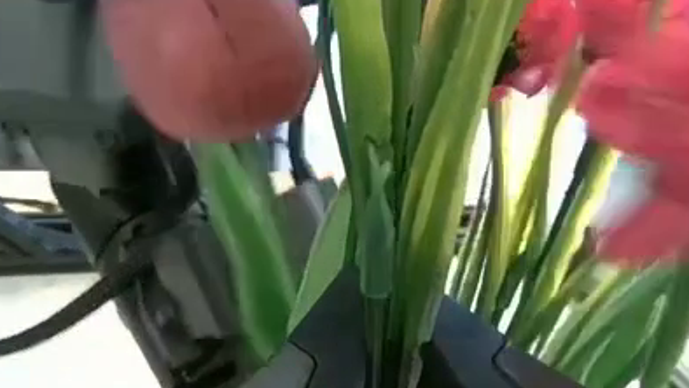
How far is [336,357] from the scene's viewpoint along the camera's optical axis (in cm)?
6.9

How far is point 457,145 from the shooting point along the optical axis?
3.22 inches

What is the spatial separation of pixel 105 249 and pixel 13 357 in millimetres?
275

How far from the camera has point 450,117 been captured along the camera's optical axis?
8.1cm

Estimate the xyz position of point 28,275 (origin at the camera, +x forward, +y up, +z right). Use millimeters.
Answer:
(499, -73, -283)

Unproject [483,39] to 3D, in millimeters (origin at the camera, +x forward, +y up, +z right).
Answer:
(80, 22, 19)

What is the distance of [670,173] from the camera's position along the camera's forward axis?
11.7cm

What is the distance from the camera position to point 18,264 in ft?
1.638

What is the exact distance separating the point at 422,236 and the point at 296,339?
25 millimetres

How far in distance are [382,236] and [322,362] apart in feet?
0.080

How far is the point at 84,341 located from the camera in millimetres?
443

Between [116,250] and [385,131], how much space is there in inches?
6.35

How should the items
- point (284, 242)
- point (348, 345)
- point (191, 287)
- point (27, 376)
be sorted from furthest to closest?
point (27, 376)
point (191, 287)
point (284, 242)
point (348, 345)

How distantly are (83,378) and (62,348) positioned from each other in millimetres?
37

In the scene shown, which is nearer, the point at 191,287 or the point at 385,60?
the point at 385,60

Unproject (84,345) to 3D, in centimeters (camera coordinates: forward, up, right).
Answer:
(43.9, -11.9, -20.5)

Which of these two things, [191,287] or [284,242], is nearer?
[284,242]

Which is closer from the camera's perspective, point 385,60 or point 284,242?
point 385,60

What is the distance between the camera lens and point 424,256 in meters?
0.085

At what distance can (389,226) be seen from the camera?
0.280 feet

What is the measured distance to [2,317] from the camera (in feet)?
1.480

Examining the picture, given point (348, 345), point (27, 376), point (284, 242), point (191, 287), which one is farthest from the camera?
point (27, 376)
